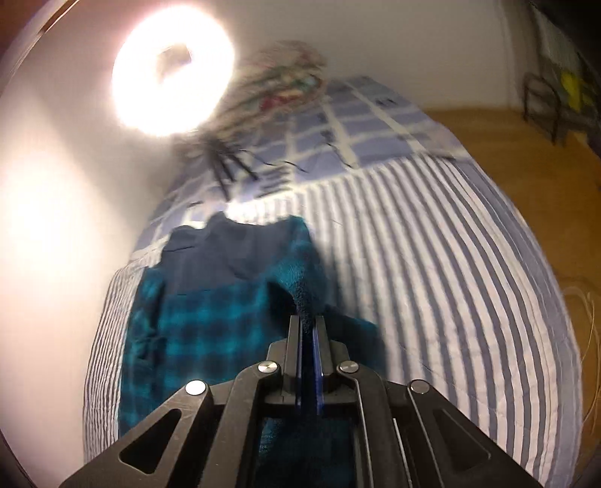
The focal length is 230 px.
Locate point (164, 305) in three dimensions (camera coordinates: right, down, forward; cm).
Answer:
(-24.6, 8.2, 35.5)

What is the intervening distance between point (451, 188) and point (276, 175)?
0.391 m

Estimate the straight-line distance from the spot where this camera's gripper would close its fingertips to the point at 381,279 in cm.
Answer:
18.4

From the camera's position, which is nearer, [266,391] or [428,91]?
[266,391]

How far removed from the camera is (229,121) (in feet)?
2.693

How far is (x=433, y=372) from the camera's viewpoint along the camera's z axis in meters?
0.194

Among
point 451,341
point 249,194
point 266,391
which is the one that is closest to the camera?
point 266,391

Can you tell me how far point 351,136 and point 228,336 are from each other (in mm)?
549

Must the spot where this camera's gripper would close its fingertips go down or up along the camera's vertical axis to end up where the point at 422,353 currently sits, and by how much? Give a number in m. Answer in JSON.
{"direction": "down", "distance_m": 0.065}

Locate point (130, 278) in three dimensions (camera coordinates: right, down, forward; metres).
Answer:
(-0.479, 0.053, 0.515)

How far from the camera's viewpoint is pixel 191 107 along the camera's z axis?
1.327ft

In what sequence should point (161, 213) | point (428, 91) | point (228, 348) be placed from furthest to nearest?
point (428, 91), point (161, 213), point (228, 348)

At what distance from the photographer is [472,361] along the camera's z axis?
0.181 meters

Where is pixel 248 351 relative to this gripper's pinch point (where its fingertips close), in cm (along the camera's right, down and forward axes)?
(-6.8, 7.9, 14.1)

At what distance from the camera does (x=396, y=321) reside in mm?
244

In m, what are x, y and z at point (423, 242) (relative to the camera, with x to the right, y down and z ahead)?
(0.169, -0.023, 0.288)

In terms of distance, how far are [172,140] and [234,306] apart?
0.929m

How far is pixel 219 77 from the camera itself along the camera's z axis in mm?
361

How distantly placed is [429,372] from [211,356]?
0.901ft

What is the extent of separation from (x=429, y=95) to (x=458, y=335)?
1.588 metres

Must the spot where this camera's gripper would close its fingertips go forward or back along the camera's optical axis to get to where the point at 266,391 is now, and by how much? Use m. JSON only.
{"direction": "back", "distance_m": 0.060}

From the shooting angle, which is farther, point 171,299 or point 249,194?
point 249,194

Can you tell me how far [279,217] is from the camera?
41.5 cm

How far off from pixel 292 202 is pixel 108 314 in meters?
0.598

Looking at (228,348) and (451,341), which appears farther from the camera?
(228,348)

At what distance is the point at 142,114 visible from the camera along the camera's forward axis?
0.381 metres

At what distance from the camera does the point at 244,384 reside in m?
0.067
